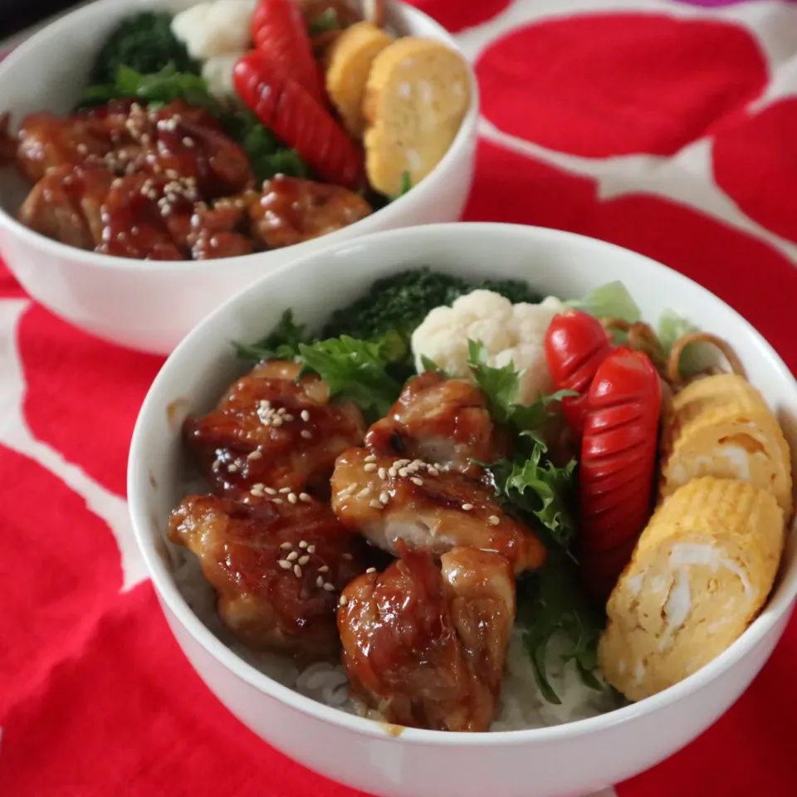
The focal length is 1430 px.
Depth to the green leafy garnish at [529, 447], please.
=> Close to 0.353 metres.
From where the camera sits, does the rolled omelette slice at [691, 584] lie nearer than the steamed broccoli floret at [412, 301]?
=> yep
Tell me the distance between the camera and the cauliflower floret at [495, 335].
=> Depth: 0.367 metres.
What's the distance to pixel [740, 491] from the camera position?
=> It's 0.312 metres away.
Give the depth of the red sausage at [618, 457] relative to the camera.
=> 0.328 metres, roughly.
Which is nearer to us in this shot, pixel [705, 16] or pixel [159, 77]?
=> Pixel [159, 77] is in front.
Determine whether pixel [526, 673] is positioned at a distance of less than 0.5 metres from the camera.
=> yep
